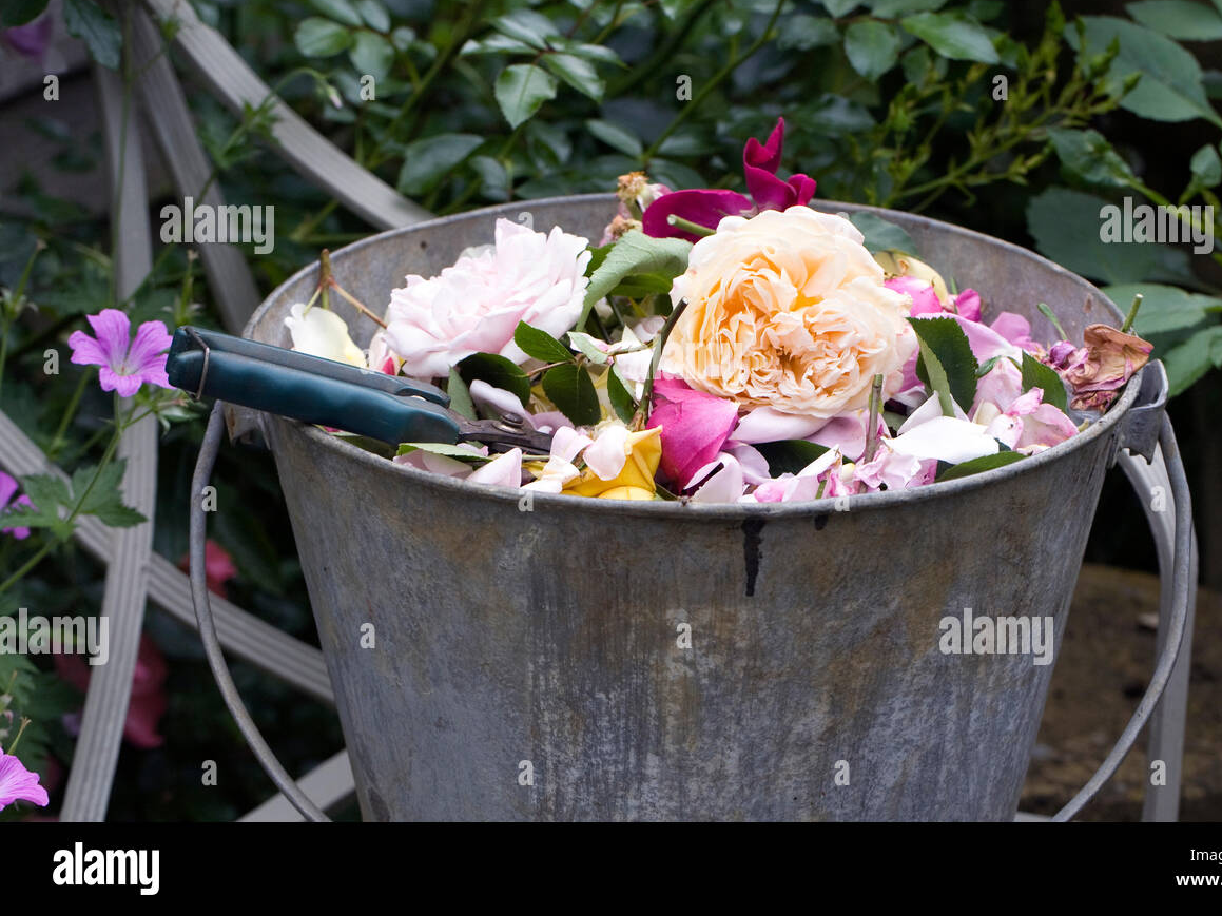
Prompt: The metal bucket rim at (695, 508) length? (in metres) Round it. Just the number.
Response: 0.27

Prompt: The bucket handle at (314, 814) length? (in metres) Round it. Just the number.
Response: 0.35

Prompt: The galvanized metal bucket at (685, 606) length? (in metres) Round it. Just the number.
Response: 0.32

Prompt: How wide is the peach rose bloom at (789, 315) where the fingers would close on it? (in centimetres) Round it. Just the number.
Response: 8

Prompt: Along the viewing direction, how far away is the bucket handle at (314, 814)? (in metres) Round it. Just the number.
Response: 0.73

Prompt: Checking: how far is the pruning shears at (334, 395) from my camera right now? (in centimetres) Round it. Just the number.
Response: 65

